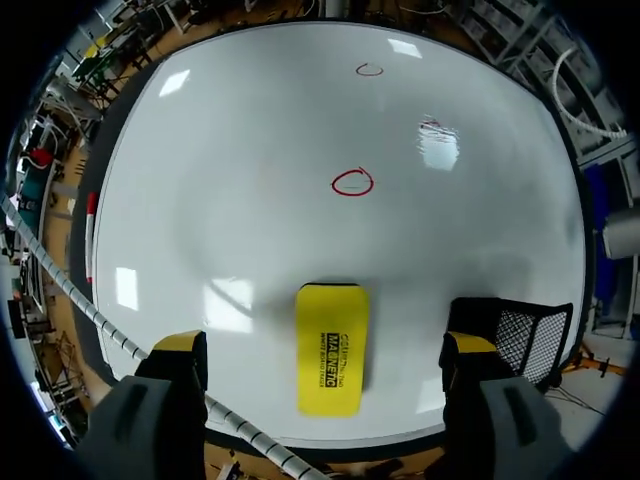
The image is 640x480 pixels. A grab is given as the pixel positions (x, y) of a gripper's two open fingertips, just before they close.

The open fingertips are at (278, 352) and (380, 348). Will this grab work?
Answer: Yes

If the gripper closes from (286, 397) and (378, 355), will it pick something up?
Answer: Yes

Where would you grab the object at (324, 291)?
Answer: [[285, 348], [373, 349]]

